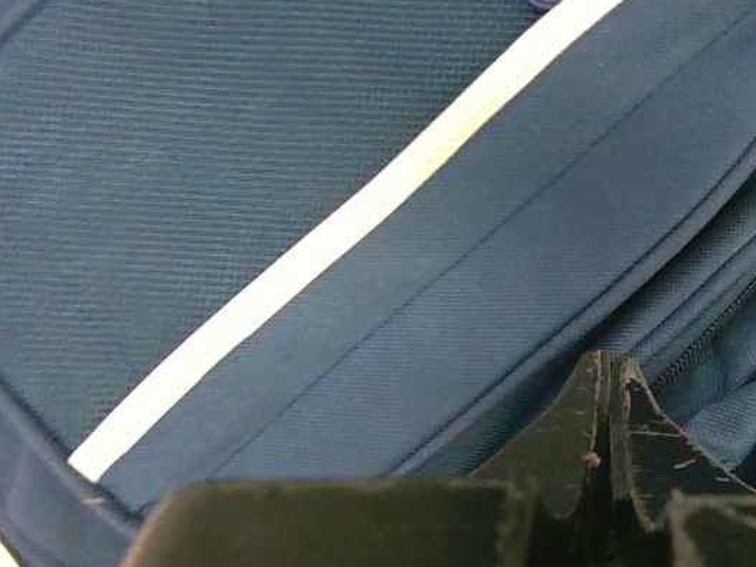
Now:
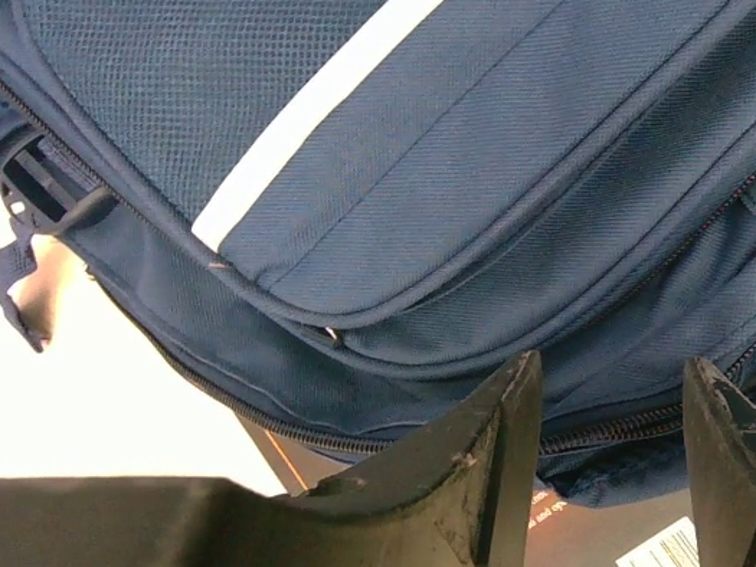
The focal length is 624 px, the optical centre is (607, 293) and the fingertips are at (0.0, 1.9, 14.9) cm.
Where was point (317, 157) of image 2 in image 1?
[213, 394]
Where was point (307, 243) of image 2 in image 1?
[197, 476]
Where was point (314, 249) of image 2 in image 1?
[207, 479]
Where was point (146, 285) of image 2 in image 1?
[18, 499]
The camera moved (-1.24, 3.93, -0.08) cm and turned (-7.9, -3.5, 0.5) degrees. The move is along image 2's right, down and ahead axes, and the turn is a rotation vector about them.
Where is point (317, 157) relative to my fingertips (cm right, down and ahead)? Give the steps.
Match in image 1: (213, 394)
Lens distortion: small
Without the rotation = (213, 394) rotated by (7.9, 3.5, -0.5) degrees = (269, 308)
Parallax in y = 308 - 157 = 151 px
Pixels from centre = 308 - 293 = 15 px
Depth = (focal length * move down - pixels from centre * move ahead) / parallax = (624 * 3.93 - 15 * (-0.08)) / 151 = (2452.32 - (-1.2)) / 151 = 2453.52 / 151 = 16.2 cm
Right of the camera = (x - centre x) * depth / focal length = (317 - 607) * 16.2 / 624 = -7.5 cm
Down from the camera = (y - centre y) * depth / focal length = (157 - 293) * 16.2 / 624 = -3.5 cm
From the fingertips = (right, down, depth) - fingertips = (-7.5, -3.5, 16.2) - (0.0, 1.9, 14.9) = (-7.5, -5.4, 1.3) cm
Between the fingers? no
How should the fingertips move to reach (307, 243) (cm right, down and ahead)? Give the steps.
Match in image 1: (197, 476)
Lens distortion: small
Without the rotation = (197, 476) rotated by (7.9, 3.5, -0.5) degrees = (262, 384)
Parallax in y = 384 - 243 = 141 px
Pixels from centre = 384 - 293 = 91 px
Depth = (focal length * move down - pixels from centre * move ahead) / parallax = (624 * 3.93 - 91 * (-0.08)) / 141 = (2452.32 - (-7.28)) / 141 = 2459.6 / 141 = 17.4 cm
Right of the camera = (x - centre x) * depth / focal length = (307 - 607) * 17.4 / 624 = -8.4 cm
Down from the camera = (y - centre y) * depth / focal length = (243 - 293) * 17.4 / 624 = -1.4 cm
From the fingertips = (right, down, depth) - fingertips = (-8.4, -1.4, 17.4) - (0.0, 1.9, 14.9) = (-8.4, -3.3, 2.5) cm
Between the fingers? no
